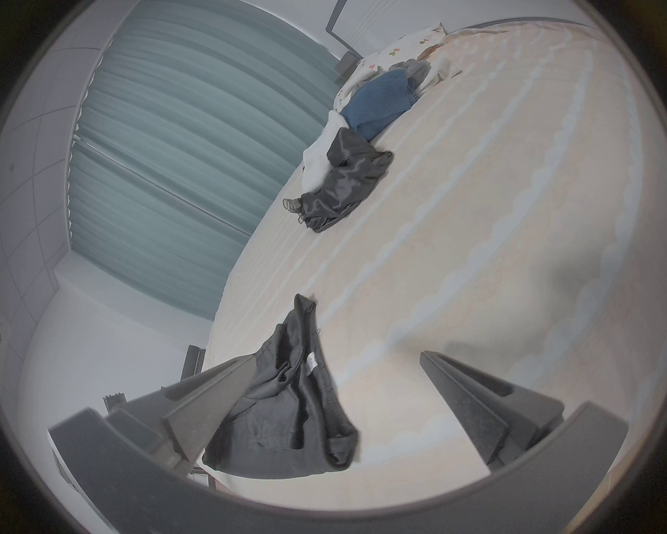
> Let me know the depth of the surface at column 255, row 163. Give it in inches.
It's 50.7 inches away.
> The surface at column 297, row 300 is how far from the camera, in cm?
About 24.6 centimetres.
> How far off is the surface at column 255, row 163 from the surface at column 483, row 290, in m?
roughly 1.649 metres
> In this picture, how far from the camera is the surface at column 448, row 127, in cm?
Roughly 17.7 centimetres from the viewpoint.
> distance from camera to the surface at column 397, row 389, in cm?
Estimated at 11.4 centimetres.
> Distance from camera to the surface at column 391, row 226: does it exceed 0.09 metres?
yep
